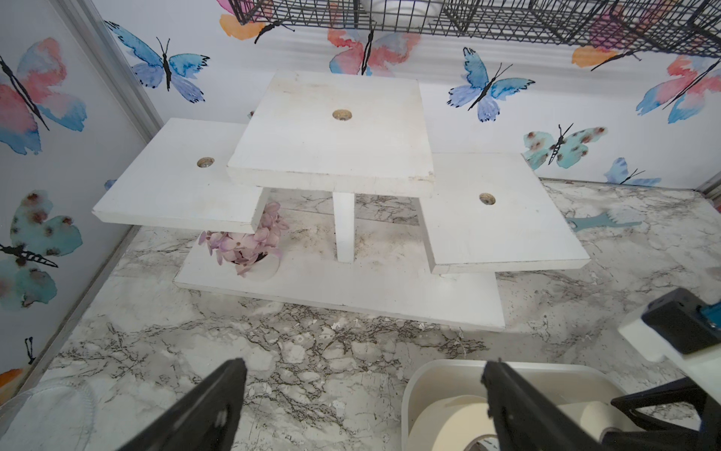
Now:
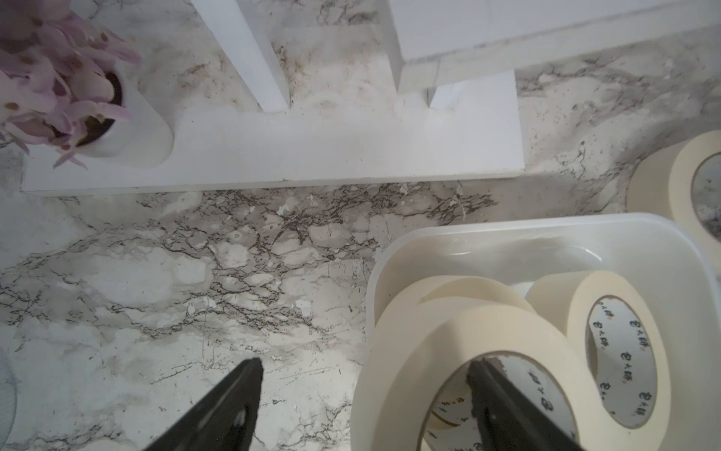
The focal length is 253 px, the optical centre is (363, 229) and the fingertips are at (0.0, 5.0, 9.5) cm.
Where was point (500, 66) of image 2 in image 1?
[486, 270]
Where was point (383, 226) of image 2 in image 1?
[405, 351]
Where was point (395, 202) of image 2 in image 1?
[415, 334]
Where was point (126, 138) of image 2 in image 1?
[264, 263]
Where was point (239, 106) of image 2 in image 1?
[323, 255]
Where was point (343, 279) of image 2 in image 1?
[372, 389]
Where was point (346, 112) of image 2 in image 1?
[388, 269]
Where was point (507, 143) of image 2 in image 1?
[492, 308]
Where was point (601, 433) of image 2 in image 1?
out of view
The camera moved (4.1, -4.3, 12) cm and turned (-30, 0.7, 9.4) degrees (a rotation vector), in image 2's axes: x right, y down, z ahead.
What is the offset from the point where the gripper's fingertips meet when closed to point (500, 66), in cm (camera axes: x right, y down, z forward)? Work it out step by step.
In image 1: (486, 270)
Lens distortion: small, but non-square pixels can throw off triangulation
Depth by eye ≈ 10.0 cm
Right of the camera ≈ 5.4 cm
Down from the camera ≈ -6.0 cm
Offset = (right, down, depth) - fingertips = (5.4, -6.0, 10.0) - (0.0, 5.0, 9.5) = (5.4, -11.0, 0.5) cm
Between the fingers? no
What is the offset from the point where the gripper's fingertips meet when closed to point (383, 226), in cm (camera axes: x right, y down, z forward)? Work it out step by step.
In image 1: (405, 351)
Lens distortion: small, but non-square pixels can throw off triangulation
Depth by eye ≈ 24.7 cm
Right of the camera = (x - centre x) * depth / focal length = (383 - 363) * 24.7 / 253 = 2.0 cm
Down from the camera = (y - centre y) * depth / focal length = (226 - 229) * 24.7 / 253 = -0.3 cm
Offset = (right, down, depth) - fingertips = (2.0, -0.3, 24.7) - (0.0, 5.0, 9.5) = (2.0, -5.3, 15.2) cm
Between the fingers? no
